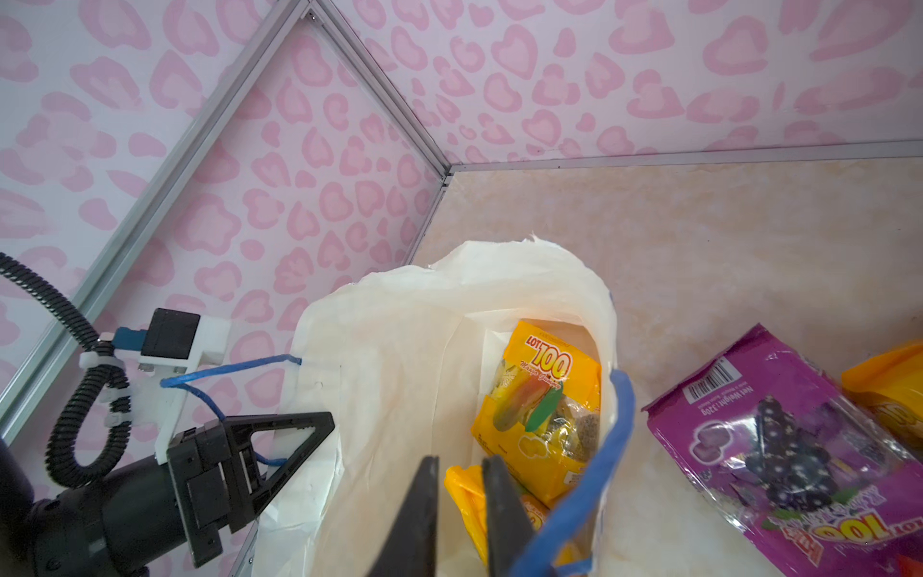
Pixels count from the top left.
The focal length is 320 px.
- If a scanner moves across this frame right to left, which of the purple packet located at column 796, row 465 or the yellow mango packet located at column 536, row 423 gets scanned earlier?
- The purple packet.
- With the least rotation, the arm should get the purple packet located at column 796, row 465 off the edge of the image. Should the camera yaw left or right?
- Left.
